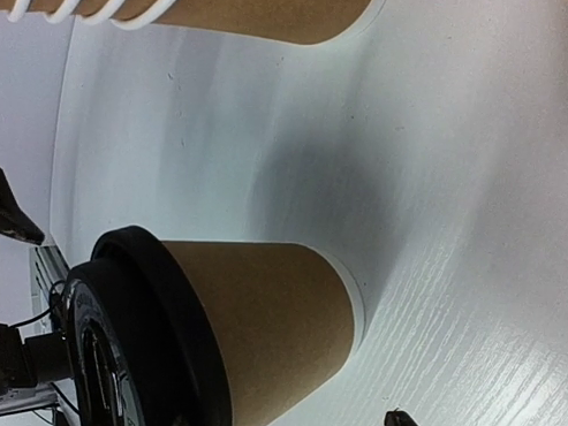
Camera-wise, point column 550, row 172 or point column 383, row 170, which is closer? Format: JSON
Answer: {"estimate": "point column 550, row 172"}
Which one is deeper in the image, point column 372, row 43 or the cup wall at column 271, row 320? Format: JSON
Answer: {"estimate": "point column 372, row 43"}
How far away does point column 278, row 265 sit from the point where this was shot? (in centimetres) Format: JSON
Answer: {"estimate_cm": 14.0}
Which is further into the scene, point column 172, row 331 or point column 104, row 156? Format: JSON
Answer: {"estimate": "point column 104, row 156"}
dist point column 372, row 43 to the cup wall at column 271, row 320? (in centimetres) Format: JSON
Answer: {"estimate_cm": 11.7}
